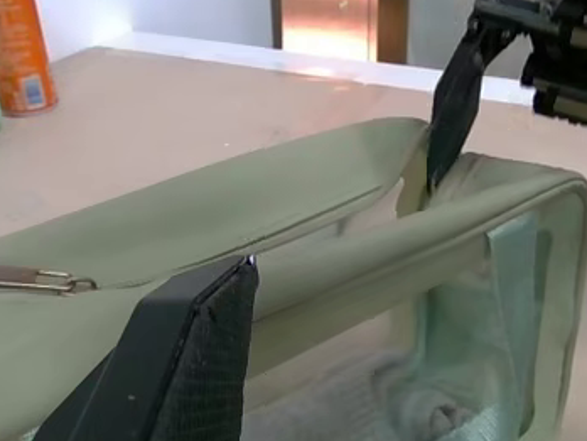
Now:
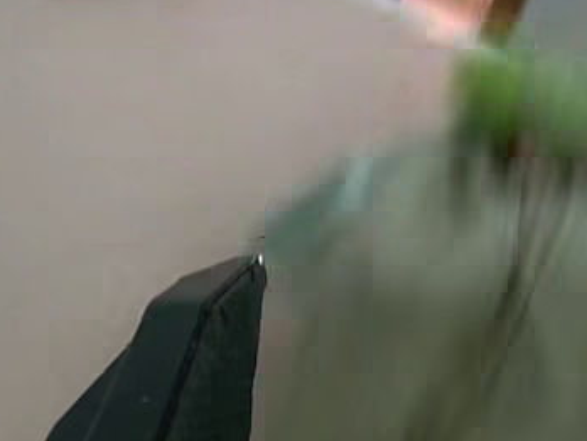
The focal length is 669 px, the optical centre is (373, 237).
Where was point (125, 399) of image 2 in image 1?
on the gripper
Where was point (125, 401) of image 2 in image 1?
on the gripper
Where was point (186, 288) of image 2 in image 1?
on the gripper
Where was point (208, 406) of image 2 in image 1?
on the gripper
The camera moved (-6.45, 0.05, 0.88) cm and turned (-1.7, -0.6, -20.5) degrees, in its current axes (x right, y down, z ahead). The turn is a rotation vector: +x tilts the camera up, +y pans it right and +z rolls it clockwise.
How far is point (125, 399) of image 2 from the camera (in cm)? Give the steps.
Same point in image 1: it moves with the camera, so can't triangulate
Depth by eye ≈ 6.4 cm
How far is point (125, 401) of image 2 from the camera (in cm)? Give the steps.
Same point in image 1: it moves with the camera, so can't triangulate
Depth by eye ≈ 6.4 cm
